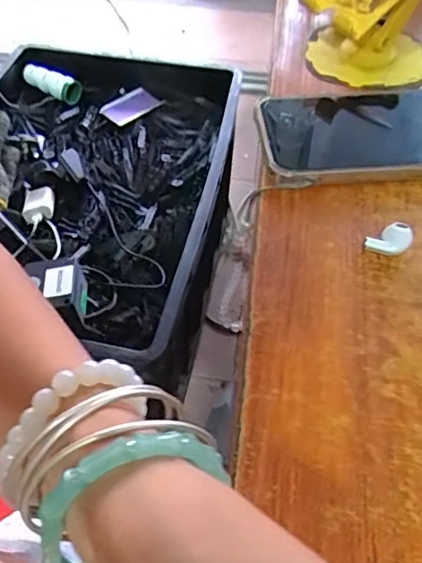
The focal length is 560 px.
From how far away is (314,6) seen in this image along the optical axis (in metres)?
0.403

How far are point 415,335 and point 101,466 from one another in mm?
192

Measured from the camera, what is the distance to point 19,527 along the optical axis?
0.386 m

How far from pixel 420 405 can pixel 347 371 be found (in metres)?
0.034

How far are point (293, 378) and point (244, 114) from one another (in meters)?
1.300

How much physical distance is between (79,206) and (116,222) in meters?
0.068

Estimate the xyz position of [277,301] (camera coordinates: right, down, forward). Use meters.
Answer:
(0.034, 0.010, 0.288)

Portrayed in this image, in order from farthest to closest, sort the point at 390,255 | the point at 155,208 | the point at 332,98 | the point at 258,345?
the point at 155,208
the point at 332,98
the point at 390,255
the point at 258,345

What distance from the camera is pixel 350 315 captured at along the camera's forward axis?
28.6cm

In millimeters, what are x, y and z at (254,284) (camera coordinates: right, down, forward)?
(23, 2, 296)

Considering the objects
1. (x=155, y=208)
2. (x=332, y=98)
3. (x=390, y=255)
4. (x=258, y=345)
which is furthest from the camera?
(x=155, y=208)

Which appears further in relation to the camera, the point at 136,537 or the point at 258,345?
the point at 258,345

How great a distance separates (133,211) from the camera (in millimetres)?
803

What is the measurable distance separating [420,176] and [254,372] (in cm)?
17.1

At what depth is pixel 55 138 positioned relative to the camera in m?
0.907

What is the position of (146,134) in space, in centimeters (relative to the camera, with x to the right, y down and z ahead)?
(-10.6, -24.0, 90.4)

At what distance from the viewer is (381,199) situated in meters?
0.340

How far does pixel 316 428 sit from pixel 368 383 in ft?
0.115

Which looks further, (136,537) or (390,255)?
(390,255)

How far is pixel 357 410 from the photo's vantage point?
0.252m

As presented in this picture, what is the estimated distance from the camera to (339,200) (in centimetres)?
34.0

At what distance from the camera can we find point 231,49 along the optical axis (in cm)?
160.8

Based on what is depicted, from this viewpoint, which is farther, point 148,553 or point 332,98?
point 332,98
